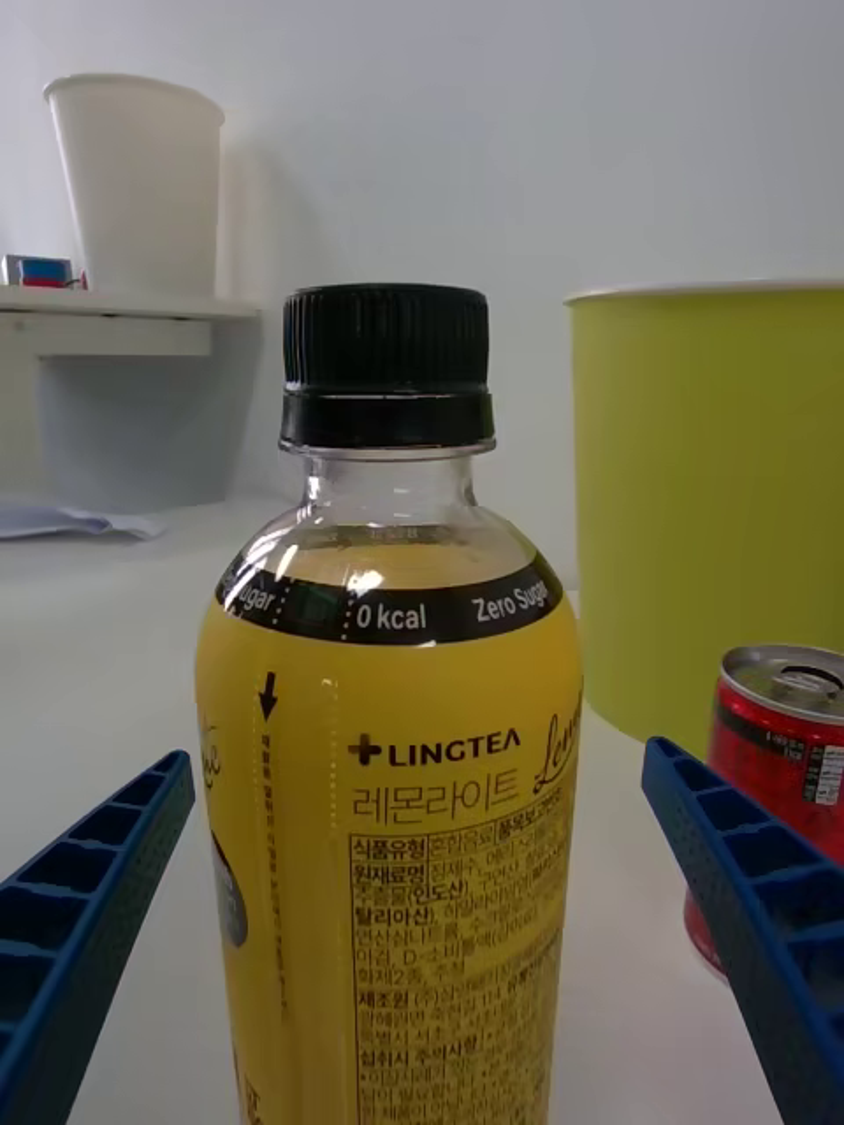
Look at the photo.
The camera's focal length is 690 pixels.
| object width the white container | 17.5 centimetres. |
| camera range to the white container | 81.2 centimetres. |
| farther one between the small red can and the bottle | The small red can. |
